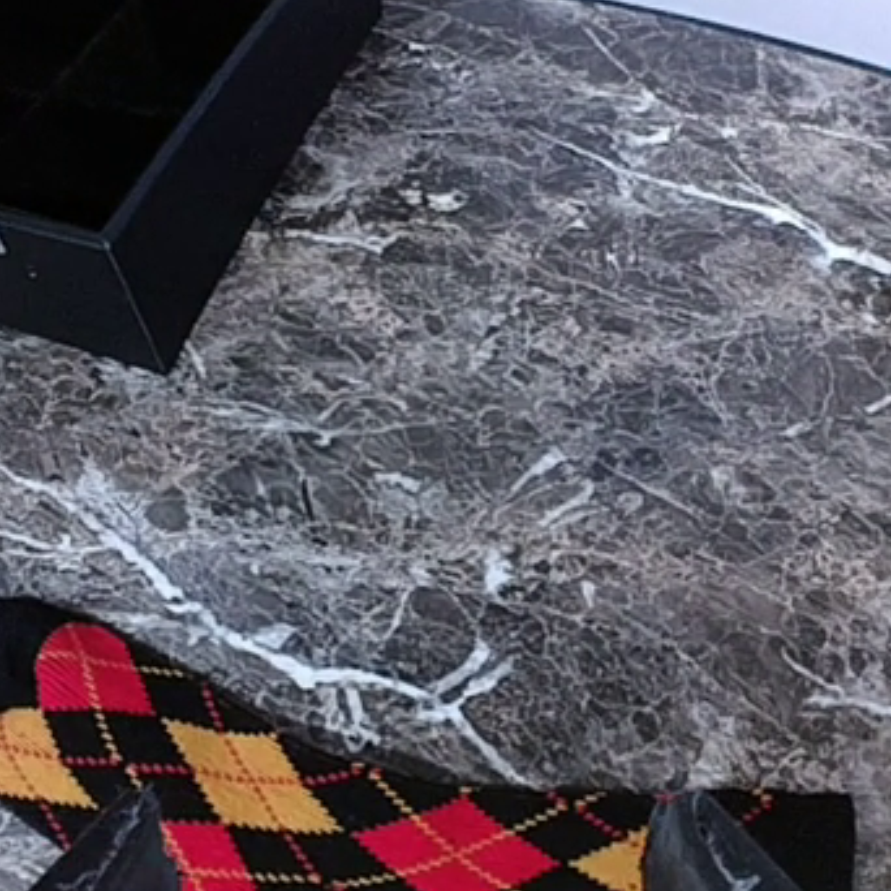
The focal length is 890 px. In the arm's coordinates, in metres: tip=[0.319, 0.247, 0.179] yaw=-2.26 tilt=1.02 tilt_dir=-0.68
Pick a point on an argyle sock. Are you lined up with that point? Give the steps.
Argyle sock: at (347, 884)
Where the gripper would land if lowered vertically: (427, 879)
Offset right in the picture: about -0.023 m
Offset up in the picture: about -0.002 m
Picture right, in the arm's axes = (cos(yaw), sin(yaw)) = (cos(-2.26), sin(-2.26)) = (-0.636, -0.772)
Picture up, in the arm's axes = (-sin(yaw), cos(yaw)) = (0.772, -0.636)
Move = offset right * picture right + offset up * picture up = -0.023 * (-0.636, -0.772) + (-0.002) * (0.772, -0.636) = (0.013, 0.019) m
Target = tip + move = (0.319, 0.247) + (0.013, 0.019) = (0.332, 0.266) m
Distance to move = sqrt(0.013^2 + 0.019^2) = 0.023 m
Lined up (within 0.02 m)? 0.023 >= 0.02, so no
